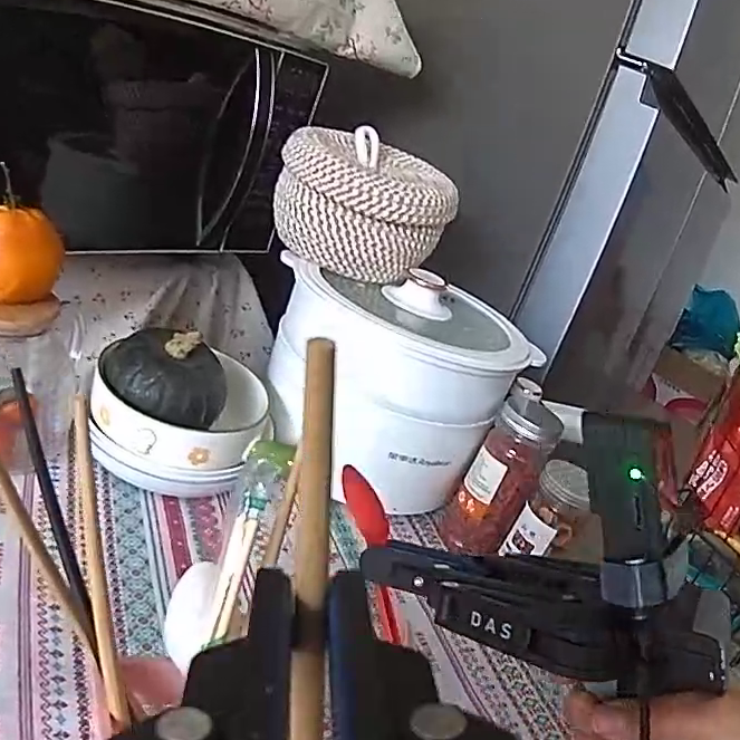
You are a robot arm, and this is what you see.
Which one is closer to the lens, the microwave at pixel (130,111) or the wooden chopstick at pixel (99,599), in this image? wooden chopstick
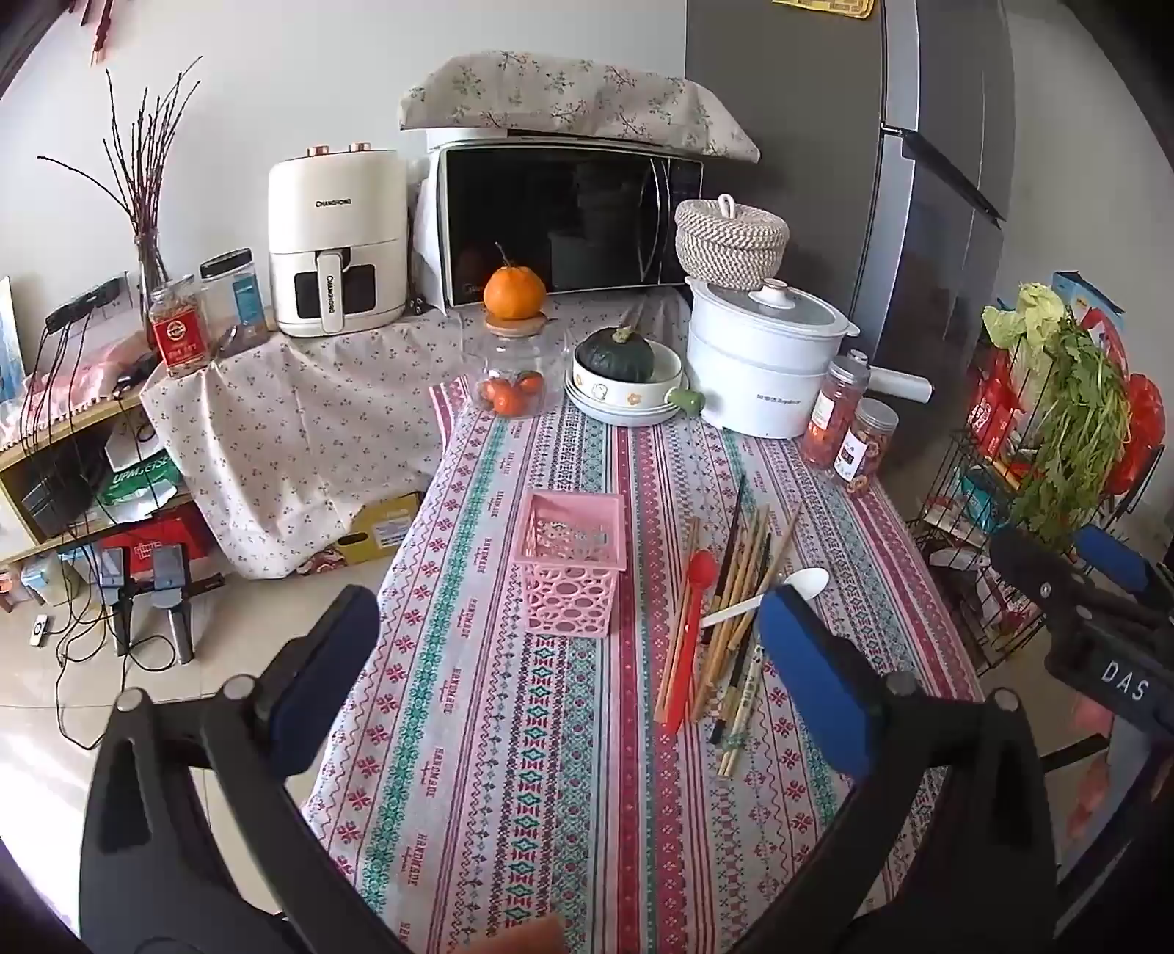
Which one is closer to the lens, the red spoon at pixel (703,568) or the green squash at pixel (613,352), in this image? red spoon
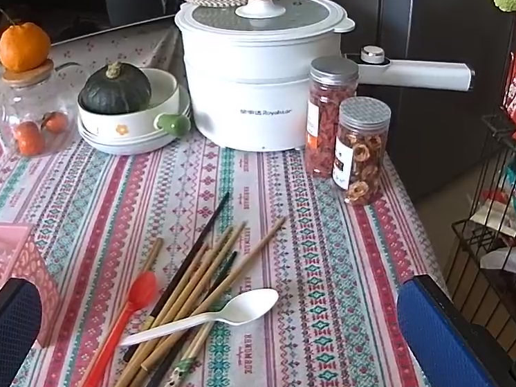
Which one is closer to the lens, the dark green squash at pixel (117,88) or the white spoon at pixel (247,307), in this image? white spoon
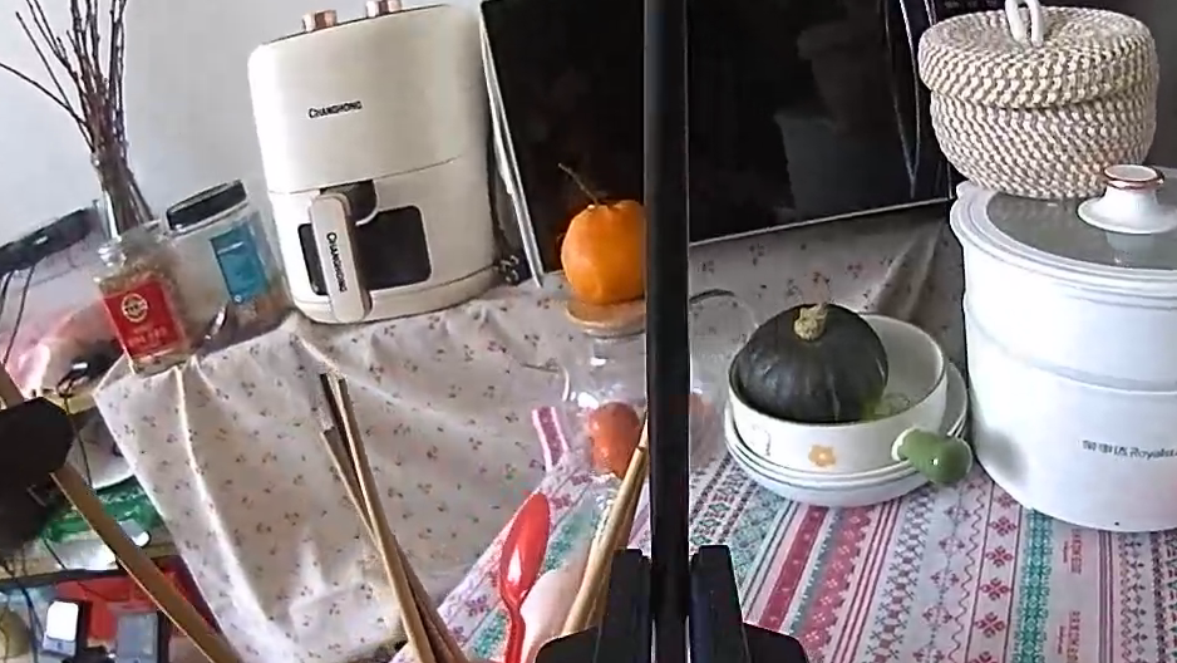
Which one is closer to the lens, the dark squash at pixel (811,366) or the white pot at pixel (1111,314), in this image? white pot
